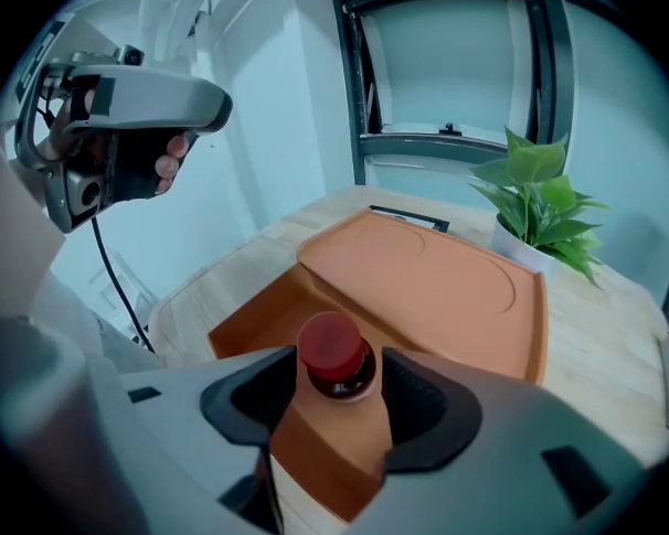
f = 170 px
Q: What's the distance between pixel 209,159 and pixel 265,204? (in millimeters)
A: 532mm.
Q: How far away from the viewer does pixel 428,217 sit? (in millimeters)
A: 346mm.
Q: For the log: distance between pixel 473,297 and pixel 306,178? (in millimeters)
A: 881mm.
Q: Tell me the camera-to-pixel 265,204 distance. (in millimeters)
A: 1243mm.
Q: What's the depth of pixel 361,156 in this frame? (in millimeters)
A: 828mm.
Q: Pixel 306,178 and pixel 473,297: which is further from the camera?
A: Pixel 306,178.
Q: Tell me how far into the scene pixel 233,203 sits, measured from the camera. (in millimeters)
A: 1060mm.
